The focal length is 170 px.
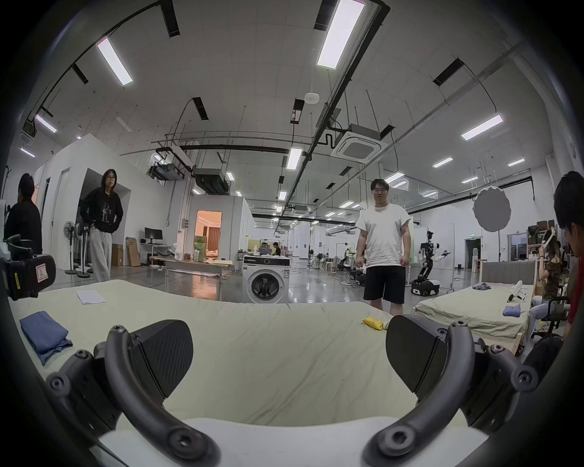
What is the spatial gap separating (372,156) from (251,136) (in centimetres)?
462.2

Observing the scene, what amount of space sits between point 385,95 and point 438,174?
6.115 metres

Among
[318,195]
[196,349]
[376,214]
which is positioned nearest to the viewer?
[196,349]

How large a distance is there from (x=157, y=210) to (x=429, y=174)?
1272.7 cm

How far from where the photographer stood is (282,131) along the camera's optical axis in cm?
573.8

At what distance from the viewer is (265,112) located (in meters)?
4.755

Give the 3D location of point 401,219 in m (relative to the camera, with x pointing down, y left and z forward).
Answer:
(-0.144, -1.124, 1.565)

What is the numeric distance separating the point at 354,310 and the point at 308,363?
0.646m

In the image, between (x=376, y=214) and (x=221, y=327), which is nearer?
(x=221, y=327)

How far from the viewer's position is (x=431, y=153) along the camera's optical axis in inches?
212.82

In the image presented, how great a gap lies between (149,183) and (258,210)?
221.06 inches

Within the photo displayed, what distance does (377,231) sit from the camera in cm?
163.9

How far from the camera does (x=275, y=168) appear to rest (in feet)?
28.888

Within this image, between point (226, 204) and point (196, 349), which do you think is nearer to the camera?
point (196, 349)

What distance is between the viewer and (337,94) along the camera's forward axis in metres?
2.363

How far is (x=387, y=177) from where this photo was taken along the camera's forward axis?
5.043 metres

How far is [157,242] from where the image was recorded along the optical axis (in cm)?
501.4

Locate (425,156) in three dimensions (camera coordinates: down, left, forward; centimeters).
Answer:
(-345.2, -592.7, 573.6)

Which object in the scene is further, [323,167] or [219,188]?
[323,167]

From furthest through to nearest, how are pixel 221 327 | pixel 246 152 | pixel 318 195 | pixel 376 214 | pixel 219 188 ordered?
pixel 318 195
pixel 246 152
pixel 219 188
pixel 376 214
pixel 221 327

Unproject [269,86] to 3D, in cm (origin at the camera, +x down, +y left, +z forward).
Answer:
(-410.9, 63.6, 363.3)

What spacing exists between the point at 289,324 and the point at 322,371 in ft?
1.264

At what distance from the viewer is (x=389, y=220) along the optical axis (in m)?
1.595
